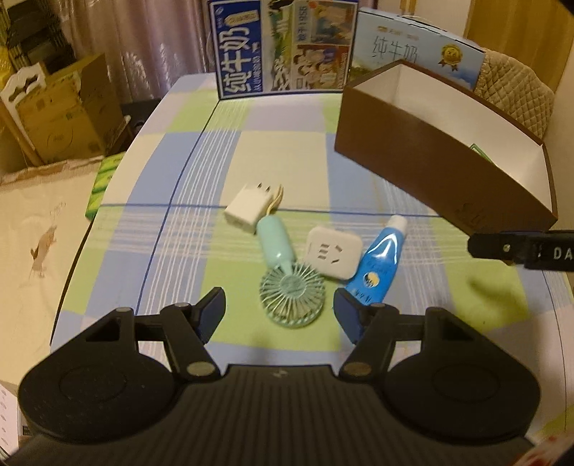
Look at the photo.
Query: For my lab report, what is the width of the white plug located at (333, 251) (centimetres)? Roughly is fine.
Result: 6
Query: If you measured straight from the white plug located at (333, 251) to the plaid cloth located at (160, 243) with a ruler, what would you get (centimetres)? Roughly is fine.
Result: 21
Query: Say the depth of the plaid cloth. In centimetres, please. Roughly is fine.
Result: 31
